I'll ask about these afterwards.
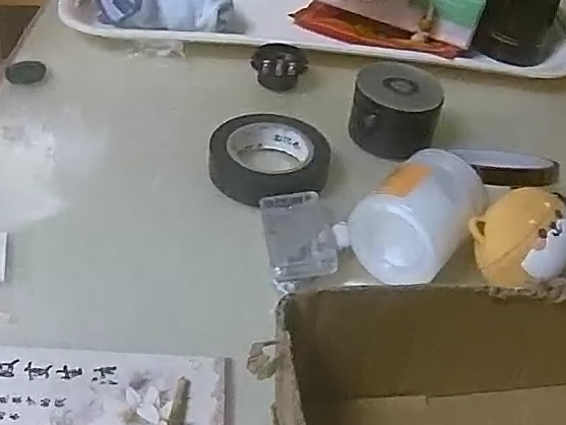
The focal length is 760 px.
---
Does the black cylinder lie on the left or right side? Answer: Right
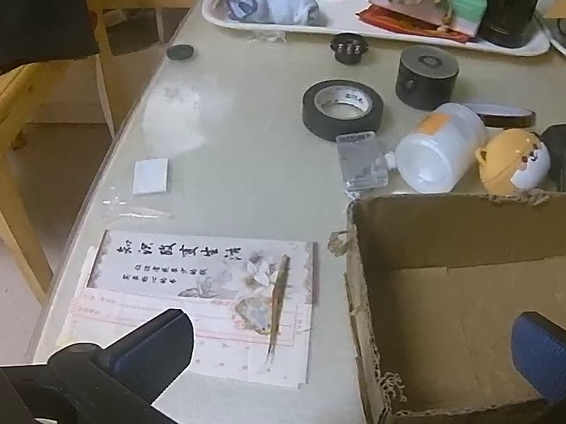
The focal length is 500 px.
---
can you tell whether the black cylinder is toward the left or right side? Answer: Right
